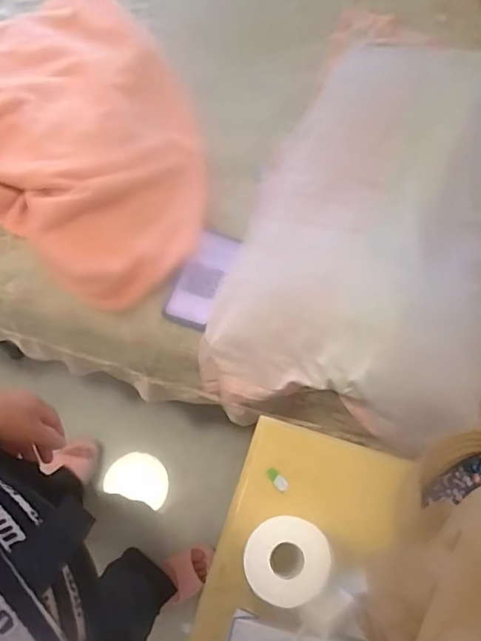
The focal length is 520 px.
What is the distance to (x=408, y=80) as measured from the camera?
870mm

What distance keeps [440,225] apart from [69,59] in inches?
24.99

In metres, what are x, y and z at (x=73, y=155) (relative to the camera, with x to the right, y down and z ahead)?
(-0.247, -0.235, 0.866)

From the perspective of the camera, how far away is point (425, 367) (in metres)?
0.705

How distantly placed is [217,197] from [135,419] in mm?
547

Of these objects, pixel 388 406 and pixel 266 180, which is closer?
pixel 388 406

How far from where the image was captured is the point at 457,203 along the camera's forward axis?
75.8 cm

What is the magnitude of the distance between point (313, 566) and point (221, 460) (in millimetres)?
632

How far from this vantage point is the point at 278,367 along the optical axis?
2.438 ft

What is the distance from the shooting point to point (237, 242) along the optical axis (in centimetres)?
84.0

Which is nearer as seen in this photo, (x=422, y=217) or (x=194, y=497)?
(x=422, y=217)

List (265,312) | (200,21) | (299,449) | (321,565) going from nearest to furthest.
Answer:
(321,565), (299,449), (265,312), (200,21)

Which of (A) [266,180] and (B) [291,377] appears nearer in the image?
(B) [291,377]

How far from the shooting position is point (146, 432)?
118.4cm

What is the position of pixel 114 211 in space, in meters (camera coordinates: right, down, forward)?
(-0.182, -0.149, 0.827)

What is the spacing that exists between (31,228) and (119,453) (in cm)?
57.0

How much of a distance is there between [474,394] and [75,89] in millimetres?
763

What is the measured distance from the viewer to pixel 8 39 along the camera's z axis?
3.185 feet

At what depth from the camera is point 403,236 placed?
2.496 ft

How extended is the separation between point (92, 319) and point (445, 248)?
53.1 centimetres

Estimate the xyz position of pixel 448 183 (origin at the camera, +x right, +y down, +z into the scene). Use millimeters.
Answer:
(291, -182, 770)

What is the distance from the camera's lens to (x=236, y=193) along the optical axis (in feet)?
2.889

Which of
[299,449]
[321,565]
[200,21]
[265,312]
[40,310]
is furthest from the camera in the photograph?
[200,21]
